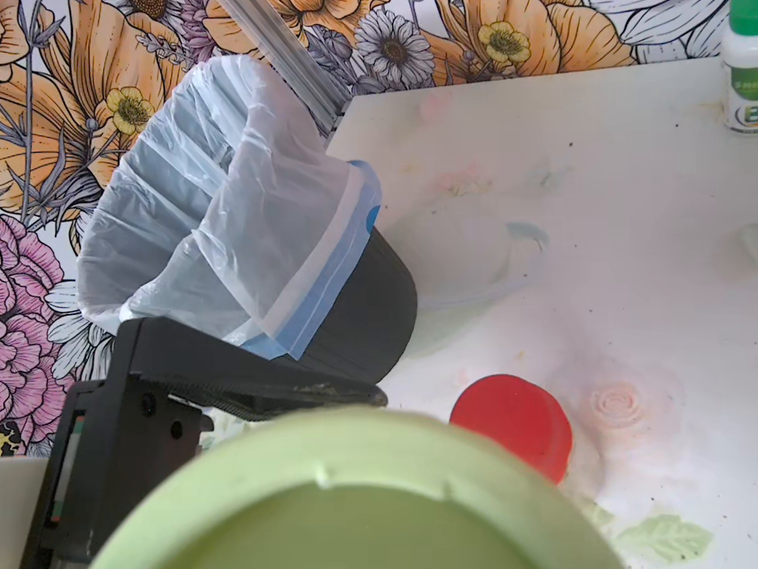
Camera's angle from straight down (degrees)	45 deg
